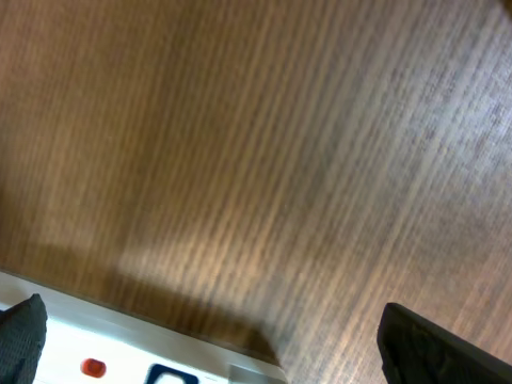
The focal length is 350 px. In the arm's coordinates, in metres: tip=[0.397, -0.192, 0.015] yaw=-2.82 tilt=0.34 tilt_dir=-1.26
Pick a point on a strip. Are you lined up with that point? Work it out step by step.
Strip: pixel (123, 344)
Spot straight below the gripper: (213, 285)
Offset right in the picture: about -0.027 m
Offset up in the picture: about -0.011 m
Picture right, in the arm's axes = (cos(yaw), sin(yaw)) = (cos(-2.82), sin(-2.82)) = (-0.949, -0.316)
Picture up, in the arm's axes = (-sin(yaw), cos(yaw)) = (0.316, -0.949)
Move = offset right * picture right + offset up * picture up = -0.027 * (-0.949, -0.316) + (-0.011) * (0.316, -0.949) = (0.022, 0.019) m
Target = tip + move = (0.397, -0.192) + (0.022, 0.019) = (0.419, -0.173) m
Distance to move = sqrt(0.022^2 + 0.019^2) = 0.029 m
Lined up (within 0.02 m)? 0.029 >= 0.02, so no
